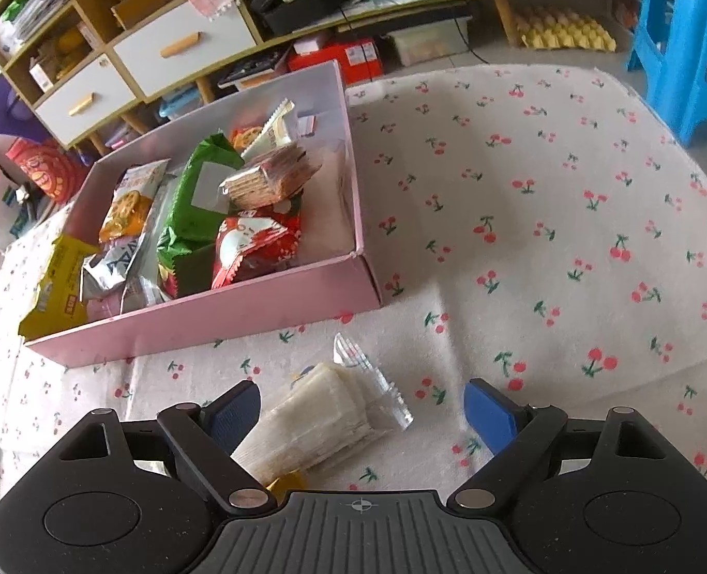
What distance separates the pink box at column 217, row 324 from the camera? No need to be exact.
About 19 centimeters.
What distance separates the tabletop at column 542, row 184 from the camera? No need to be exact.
About 20 centimeters.
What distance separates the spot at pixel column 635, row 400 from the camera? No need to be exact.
About 13 centimeters.
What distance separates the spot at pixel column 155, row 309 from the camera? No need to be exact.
About 17 centimeters.
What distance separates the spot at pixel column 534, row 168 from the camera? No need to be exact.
About 21 centimeters.
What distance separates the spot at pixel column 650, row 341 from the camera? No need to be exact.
About 14 centimeters.
